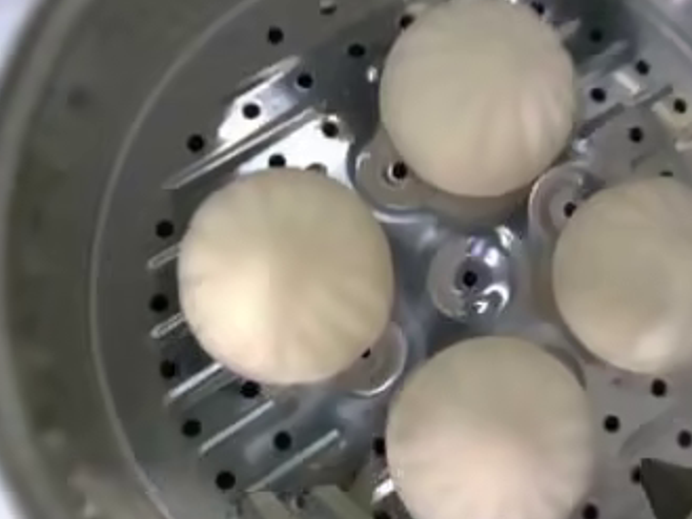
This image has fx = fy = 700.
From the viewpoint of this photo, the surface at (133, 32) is 259 mm away.
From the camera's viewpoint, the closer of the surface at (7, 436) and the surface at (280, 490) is the surface at (7, 436).
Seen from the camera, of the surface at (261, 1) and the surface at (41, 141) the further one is the surface at (261, 1).
